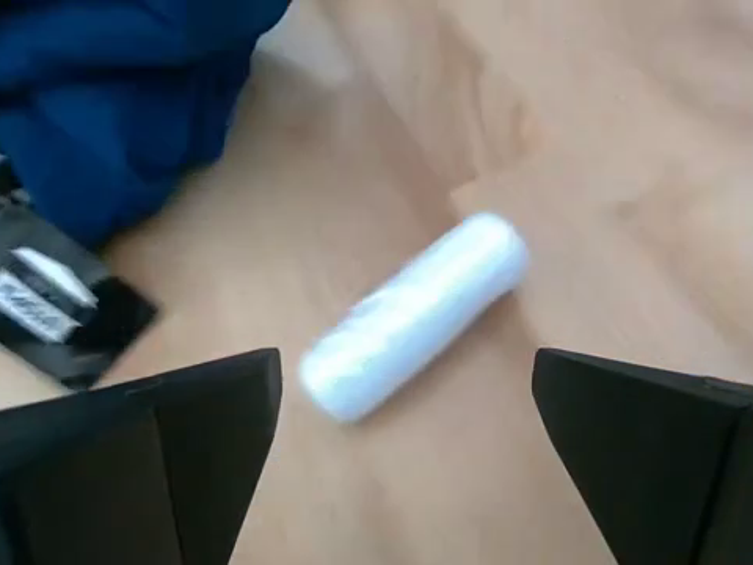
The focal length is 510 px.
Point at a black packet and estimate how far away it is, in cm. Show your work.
Location: (33, 289)
Edge pixels: (8, 349), (87, 252)
Size in the image = √((87 − 8)² + (349 − 252)²) = 125 px
Real size ≈ 4.3 cm
Depth = focal length × real size ÷ size in the image = 510 × 4.3 ÷ 125 = 17.5 cm
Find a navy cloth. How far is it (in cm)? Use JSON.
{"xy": [96, 83], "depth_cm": 17.4}
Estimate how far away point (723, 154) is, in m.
0.17
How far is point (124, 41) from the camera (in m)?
0.16
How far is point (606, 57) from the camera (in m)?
0.20
